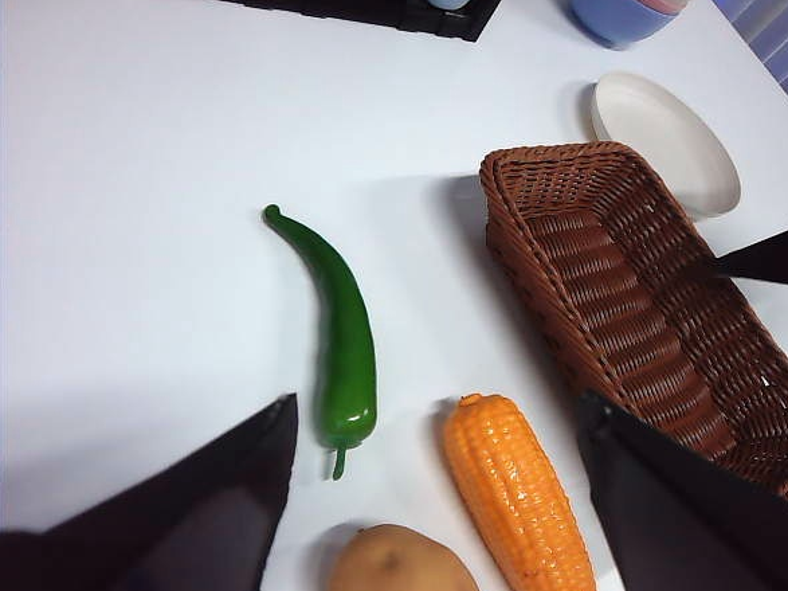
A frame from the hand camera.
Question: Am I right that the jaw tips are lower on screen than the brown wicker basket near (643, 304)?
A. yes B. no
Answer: A. yes

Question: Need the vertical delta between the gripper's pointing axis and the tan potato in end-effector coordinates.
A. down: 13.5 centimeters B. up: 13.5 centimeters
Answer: A. down: 13.5 centimeters

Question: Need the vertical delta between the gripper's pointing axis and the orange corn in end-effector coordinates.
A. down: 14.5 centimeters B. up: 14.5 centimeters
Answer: A. down: 14.5 centimeters

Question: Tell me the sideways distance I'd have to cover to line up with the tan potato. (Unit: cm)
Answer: Left: 1.5 centimeters.

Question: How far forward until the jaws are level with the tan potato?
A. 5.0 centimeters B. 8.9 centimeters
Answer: B. 8.9 centimeters

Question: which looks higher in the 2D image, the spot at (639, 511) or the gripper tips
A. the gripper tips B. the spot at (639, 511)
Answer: A. the gripper tips

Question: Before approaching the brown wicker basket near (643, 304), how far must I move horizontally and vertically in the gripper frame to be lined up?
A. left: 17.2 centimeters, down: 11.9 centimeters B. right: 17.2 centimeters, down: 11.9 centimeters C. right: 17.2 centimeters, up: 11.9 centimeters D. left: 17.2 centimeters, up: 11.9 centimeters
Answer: B. right: 17.2 centimeters, down: 11.9 centimeters

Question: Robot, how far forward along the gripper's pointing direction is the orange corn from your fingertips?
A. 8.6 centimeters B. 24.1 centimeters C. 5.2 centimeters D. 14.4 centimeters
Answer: D. 14.4 centimeters

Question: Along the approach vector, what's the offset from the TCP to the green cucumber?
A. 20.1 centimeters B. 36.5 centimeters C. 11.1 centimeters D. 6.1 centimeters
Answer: A. 20.1 centimeters

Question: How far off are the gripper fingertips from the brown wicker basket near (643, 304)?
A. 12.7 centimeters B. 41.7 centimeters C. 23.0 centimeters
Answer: B. 41.7 centimeters

